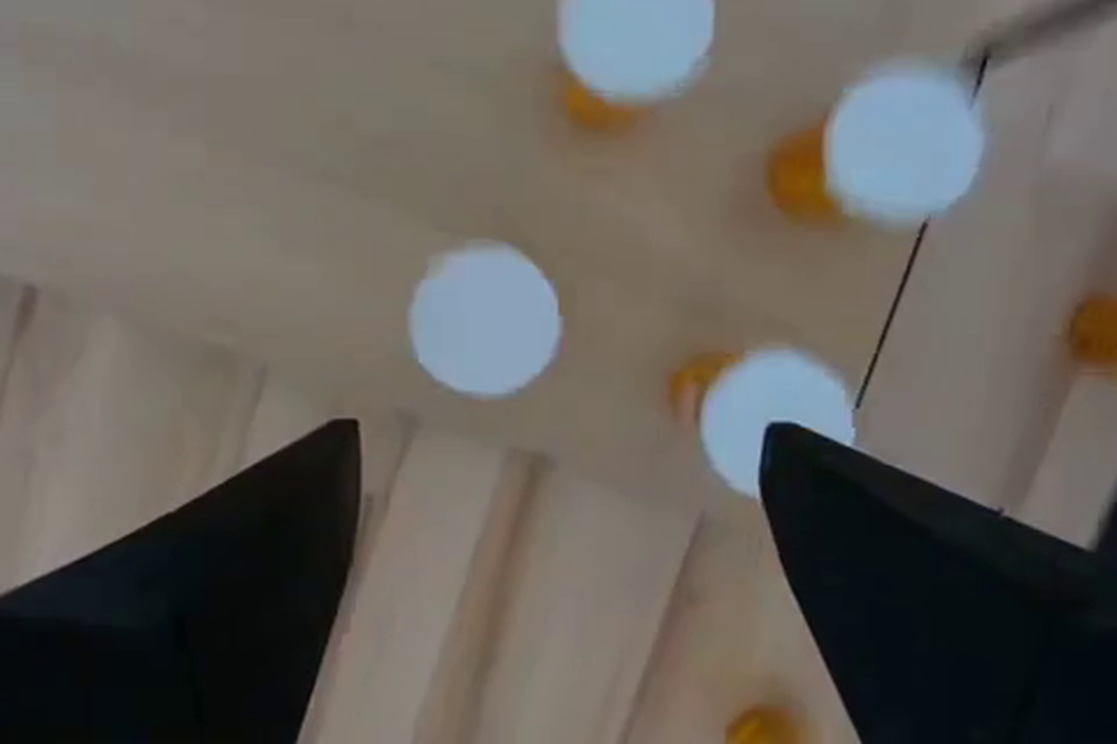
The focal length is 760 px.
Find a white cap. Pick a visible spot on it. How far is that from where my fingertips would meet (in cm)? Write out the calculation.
Where the fingertips would meet: at (577, 463), depth ≈ 11.0 cm
White cap: at (634, 1), depth ≈ 22.0 cm
Ahead = object depth - fingertip depth = 22.0 - 11.0 = 11.0 cm
Right of the fingertips ≈ 2.7 cm
Down from the fingertips ≈ -11.6 cm
Total distance = sqrt(ahead^2 + right^2 + down^2) = sqrt(11.0^2 + 2.7^2 + (-11.6)^2) = 16.2 cm
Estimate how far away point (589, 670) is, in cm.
35.0
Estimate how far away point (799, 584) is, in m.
0.097
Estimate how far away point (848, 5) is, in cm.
32.7
